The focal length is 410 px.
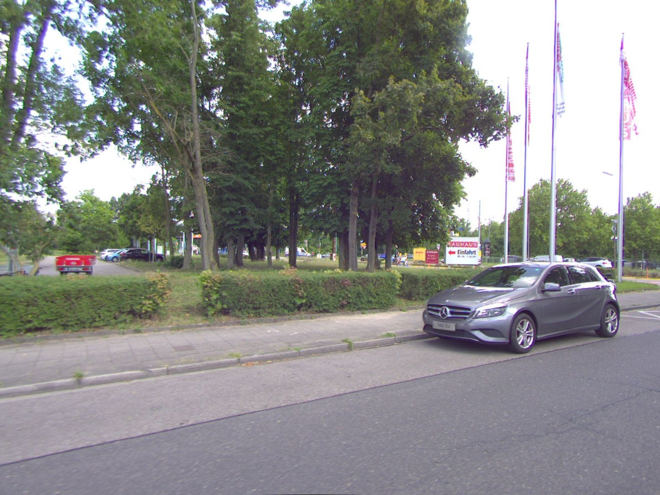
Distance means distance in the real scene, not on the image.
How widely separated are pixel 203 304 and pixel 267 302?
1.42 m

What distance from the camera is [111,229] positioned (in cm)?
7452

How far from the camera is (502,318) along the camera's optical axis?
255 inches

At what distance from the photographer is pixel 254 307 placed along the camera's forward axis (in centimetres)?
881

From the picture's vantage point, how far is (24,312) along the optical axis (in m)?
6.35

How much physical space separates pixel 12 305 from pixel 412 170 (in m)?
19.6

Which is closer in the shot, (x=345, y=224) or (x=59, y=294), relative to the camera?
(x=59, y=294)

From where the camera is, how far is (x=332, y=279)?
31.4ft

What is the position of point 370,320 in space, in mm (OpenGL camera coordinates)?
(862, -1512, -8748)

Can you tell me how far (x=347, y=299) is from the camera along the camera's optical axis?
988cm

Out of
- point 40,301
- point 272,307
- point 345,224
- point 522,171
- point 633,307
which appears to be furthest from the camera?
point 345,224

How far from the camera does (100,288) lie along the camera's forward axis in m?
7.00

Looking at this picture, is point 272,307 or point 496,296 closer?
point 496,296

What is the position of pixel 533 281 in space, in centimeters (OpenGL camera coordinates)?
(345, -56, -704)

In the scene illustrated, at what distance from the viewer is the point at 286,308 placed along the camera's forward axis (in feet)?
29.7

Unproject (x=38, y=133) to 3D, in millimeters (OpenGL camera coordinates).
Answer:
(-8124, 3060, -11037)

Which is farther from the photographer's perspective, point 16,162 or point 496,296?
point 16,162

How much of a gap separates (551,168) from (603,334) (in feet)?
37.0

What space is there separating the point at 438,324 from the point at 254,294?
148 inches

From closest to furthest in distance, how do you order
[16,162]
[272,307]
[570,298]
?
[570,298] < [272,307] < [16,162]

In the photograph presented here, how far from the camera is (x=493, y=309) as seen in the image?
6634 millimetres

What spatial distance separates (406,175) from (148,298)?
17.1 m

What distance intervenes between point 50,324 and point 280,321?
4.07 meters
